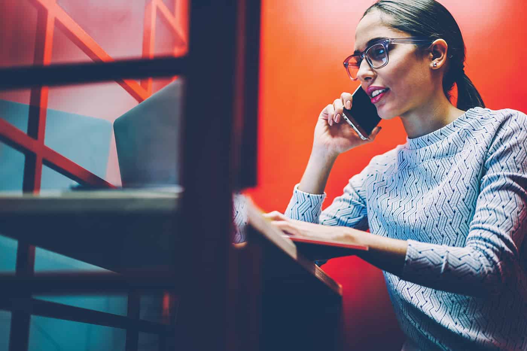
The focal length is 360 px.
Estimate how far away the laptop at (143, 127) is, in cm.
117.8
